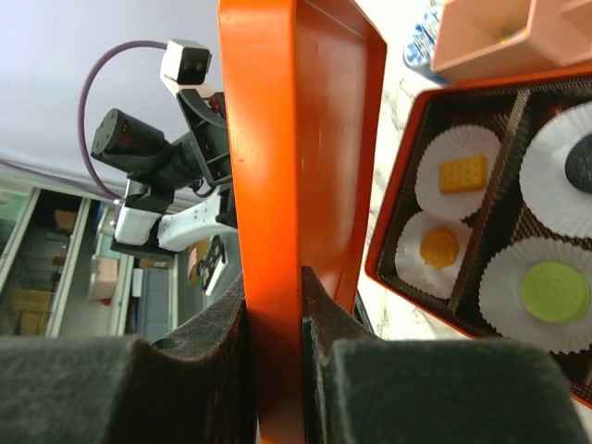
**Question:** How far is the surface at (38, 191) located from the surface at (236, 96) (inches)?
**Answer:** Around 126.1 in.

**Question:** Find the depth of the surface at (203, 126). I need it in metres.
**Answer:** Estimated at 0.370 m.

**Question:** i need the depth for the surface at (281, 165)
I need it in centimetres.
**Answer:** Somewhere near 7.9 cm.

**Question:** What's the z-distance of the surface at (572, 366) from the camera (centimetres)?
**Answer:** Its depth is about 23.5 cm.

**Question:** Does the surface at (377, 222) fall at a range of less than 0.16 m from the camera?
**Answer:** No.

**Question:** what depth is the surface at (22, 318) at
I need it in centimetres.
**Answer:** About 211.1 cm.

